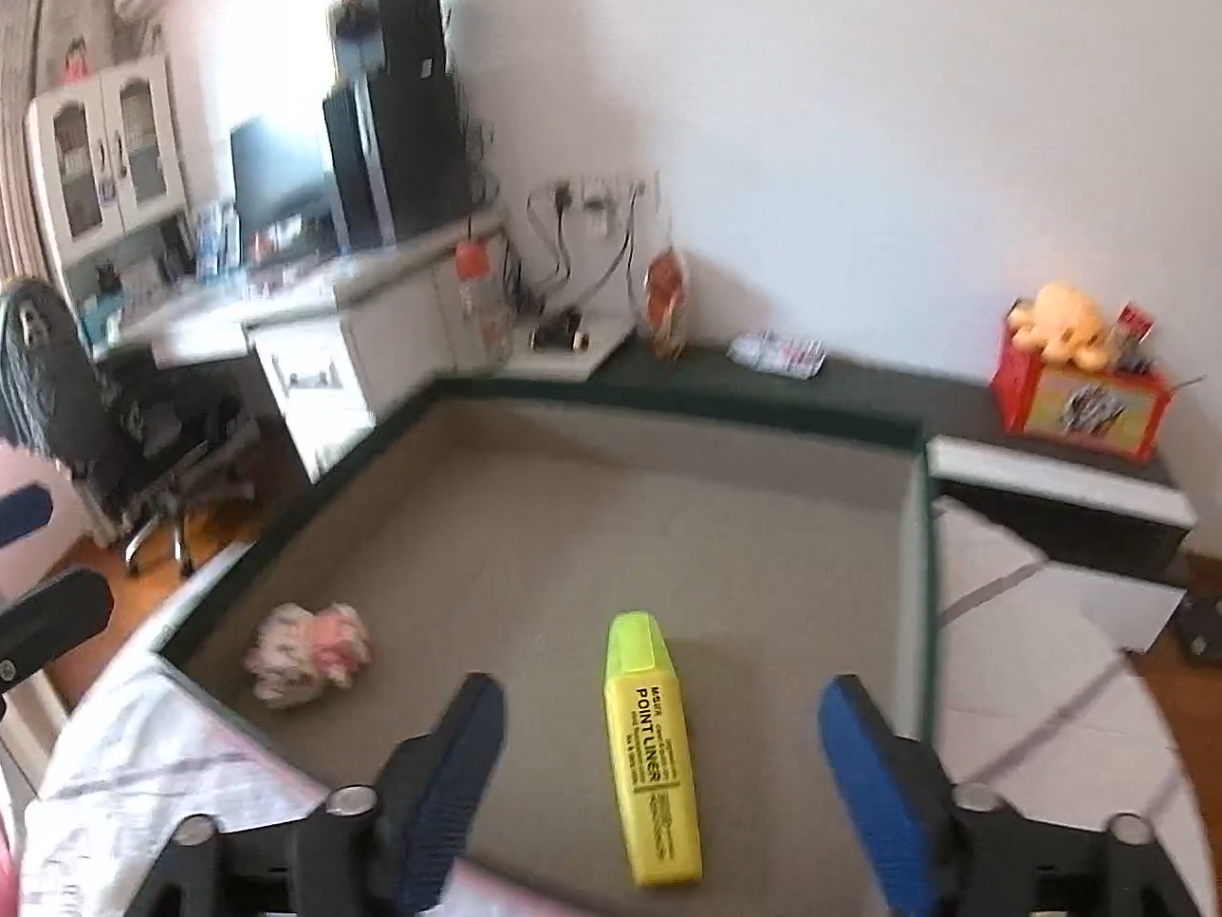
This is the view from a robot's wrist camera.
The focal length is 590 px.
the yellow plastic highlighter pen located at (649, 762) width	3 cm
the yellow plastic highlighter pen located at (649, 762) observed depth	18 cm
